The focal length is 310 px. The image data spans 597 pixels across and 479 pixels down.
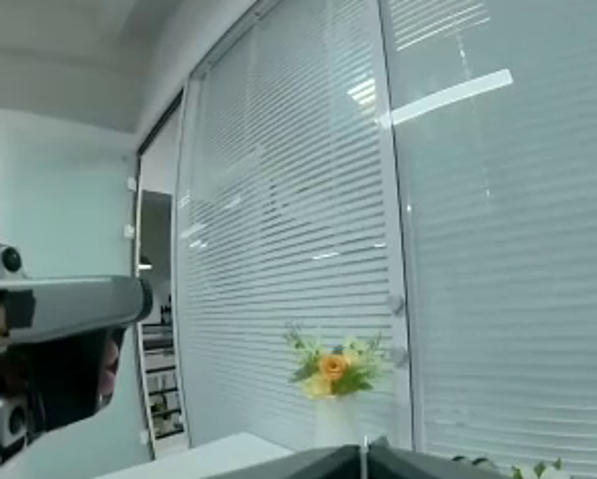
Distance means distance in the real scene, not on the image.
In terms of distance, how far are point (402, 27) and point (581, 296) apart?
669mm

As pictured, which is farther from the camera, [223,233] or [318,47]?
[223,233]

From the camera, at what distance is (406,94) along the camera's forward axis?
1.959 ft

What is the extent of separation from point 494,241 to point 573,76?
0.310 meters

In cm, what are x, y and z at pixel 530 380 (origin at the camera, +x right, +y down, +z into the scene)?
(34.8, 20.5, 34.8)

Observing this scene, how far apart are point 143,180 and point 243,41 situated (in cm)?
134.4

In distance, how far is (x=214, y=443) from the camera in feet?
2.479

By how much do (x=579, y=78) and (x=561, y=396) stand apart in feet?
1.661

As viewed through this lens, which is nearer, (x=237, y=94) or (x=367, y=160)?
(x=367, y=160)

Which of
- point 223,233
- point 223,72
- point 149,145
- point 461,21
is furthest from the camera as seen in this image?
point 149,145

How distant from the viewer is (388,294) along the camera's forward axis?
1.831 ft

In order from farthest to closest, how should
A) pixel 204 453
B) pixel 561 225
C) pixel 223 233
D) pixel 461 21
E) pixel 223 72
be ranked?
pixel 223 72
pixel 223 233
pixel 204 453
pixel 461 21
pixel 561 225

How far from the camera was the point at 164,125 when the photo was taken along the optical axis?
1.879m

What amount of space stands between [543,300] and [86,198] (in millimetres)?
2365

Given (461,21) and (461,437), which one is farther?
(461,21)

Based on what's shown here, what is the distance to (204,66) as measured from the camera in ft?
4.794

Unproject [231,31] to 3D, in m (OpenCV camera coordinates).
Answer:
(-0.315, -0.903, 1.270)

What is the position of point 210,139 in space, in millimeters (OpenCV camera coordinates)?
(-356, -404, 1258)

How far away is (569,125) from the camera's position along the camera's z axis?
0.358 m

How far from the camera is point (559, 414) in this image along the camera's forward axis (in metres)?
0.304

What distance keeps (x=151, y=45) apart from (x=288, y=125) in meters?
2.318

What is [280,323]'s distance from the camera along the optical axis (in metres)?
0.784

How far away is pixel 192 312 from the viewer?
3.880 ft
